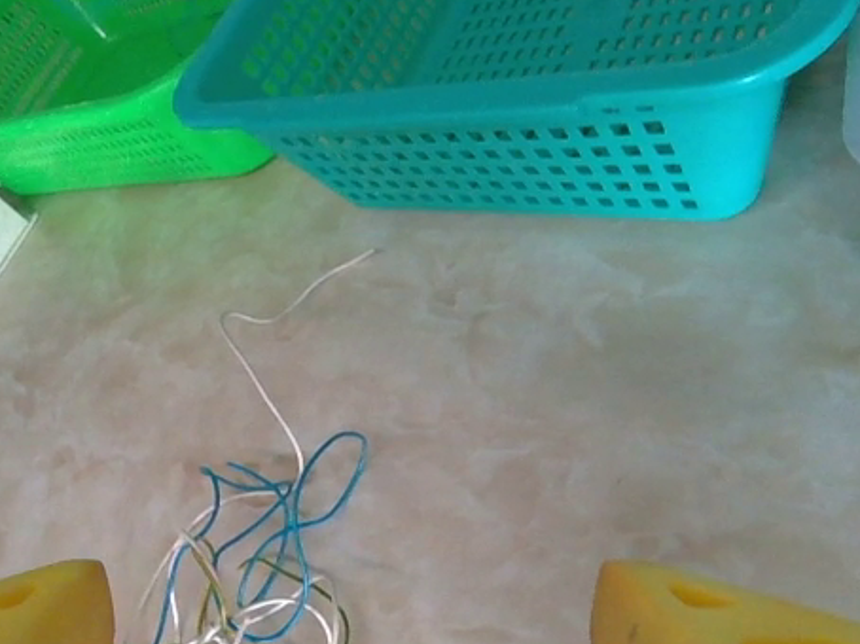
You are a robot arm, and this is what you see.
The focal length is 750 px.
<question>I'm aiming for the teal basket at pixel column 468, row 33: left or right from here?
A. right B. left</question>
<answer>A</answer>
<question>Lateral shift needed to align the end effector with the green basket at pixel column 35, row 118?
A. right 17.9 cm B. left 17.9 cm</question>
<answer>B</answer>
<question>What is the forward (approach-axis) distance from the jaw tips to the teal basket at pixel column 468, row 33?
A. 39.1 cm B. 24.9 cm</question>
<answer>A</answer>
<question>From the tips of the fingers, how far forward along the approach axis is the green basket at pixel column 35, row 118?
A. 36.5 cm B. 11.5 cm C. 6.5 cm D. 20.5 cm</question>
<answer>A</answer>
